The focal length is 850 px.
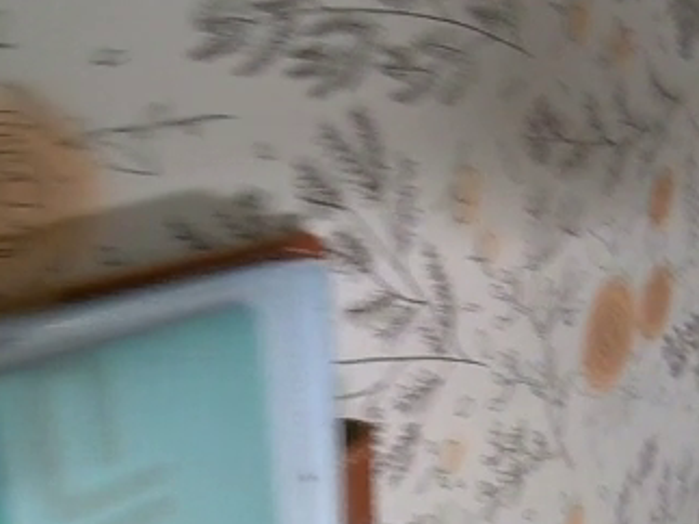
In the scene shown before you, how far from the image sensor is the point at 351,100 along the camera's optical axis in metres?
0.174

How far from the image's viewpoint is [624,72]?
0.272 m

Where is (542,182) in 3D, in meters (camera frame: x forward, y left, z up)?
(0.239, -0.053, 0.021)

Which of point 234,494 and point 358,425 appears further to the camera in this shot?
point 358,425

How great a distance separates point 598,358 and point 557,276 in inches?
1.88

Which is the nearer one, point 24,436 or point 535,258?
point 24,436

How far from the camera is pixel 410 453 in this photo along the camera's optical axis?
0.670ft

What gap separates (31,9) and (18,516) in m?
0.071

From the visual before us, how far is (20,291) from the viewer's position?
12.1cm

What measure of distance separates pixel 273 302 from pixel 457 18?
0.090 m

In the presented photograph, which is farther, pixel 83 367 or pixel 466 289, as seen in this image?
pixel 466 289

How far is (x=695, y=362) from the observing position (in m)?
0.364

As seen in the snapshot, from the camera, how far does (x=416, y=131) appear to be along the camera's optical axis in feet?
0.630

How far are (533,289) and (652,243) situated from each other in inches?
3.42

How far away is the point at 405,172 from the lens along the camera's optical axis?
190 mm

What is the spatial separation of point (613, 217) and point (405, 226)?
0.371 feet

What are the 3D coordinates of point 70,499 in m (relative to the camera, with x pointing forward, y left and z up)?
(0.118, 0.041, -0.035)

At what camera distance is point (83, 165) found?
0.417 ft

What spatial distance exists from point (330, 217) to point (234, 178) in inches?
1.06

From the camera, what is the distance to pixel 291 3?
158mm

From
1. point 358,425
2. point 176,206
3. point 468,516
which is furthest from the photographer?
point 468,516

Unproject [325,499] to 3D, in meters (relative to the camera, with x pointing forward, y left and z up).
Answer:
(0.160, 0.005, -0.046)

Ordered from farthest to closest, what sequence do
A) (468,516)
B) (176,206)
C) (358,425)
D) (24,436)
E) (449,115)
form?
1. (468,516)
2. (449,115)
3. (358,425)
4. (176,206)
5. (24,436)
